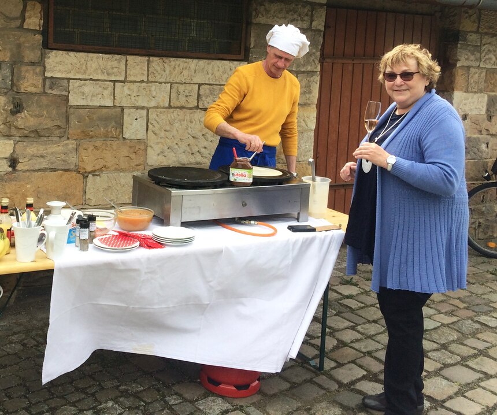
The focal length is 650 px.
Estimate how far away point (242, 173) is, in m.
3.340
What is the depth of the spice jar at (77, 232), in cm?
294.9
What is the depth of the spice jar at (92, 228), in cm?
298.4
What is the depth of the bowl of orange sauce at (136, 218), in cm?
322.3
